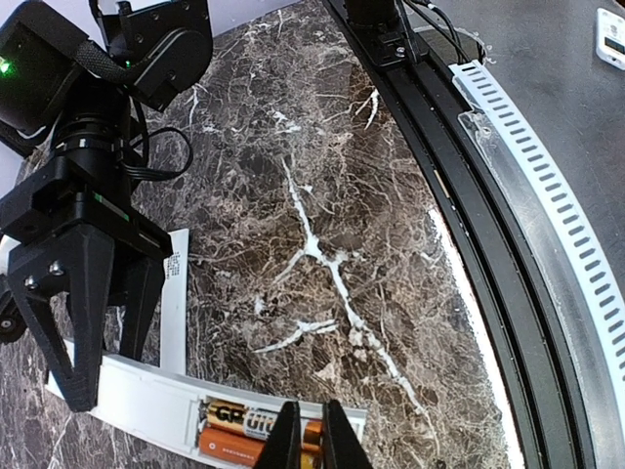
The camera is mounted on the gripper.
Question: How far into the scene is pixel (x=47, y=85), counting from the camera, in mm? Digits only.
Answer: 136

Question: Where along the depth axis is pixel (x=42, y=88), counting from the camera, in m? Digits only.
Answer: 0.134

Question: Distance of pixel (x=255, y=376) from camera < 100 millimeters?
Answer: No

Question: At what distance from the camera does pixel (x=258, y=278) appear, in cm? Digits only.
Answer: 28.5

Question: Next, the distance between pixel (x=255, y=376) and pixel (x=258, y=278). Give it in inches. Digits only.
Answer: 3.3

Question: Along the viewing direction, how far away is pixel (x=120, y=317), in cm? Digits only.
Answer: 31.2

